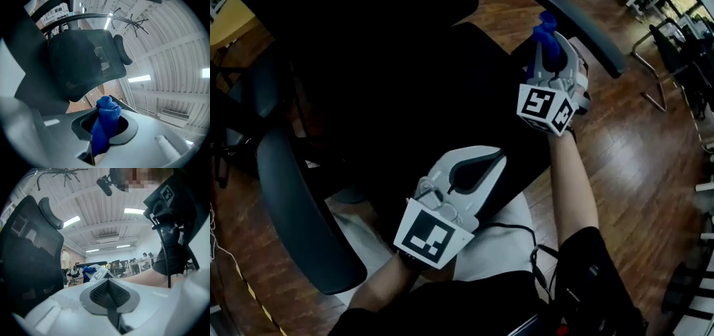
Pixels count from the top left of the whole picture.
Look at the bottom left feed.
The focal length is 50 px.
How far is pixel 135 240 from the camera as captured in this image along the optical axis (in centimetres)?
385.4

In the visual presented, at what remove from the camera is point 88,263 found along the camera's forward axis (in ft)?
1.186

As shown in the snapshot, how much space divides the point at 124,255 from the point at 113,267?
9.213ft

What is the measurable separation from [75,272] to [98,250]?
3093 mm

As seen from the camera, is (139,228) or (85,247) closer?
(139,228)

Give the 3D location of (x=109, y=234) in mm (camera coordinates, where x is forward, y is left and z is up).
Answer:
(3272, -184, 1304)

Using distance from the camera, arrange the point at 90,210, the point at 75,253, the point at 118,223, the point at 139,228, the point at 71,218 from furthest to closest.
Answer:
the point at 75,253
the point at 139,228
the point at 118,223
the point at 90,210
the point at 71,218

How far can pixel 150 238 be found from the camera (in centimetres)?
243.3

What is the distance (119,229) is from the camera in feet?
9.989

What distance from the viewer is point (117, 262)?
2.169 m

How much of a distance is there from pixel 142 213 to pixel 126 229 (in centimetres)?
169.4

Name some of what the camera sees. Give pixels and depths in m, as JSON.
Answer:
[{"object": "cloth", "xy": [87, 272], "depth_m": 0.285}]

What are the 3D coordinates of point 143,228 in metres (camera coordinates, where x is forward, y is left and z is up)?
(2.874, -2.657, 1.805)

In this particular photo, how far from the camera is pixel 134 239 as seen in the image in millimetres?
3819

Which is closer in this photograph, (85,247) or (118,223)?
(118,223)

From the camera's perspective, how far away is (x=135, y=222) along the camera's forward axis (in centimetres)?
223.4

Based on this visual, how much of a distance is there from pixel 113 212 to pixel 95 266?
260.0 cm

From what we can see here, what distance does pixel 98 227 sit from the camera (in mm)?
2411
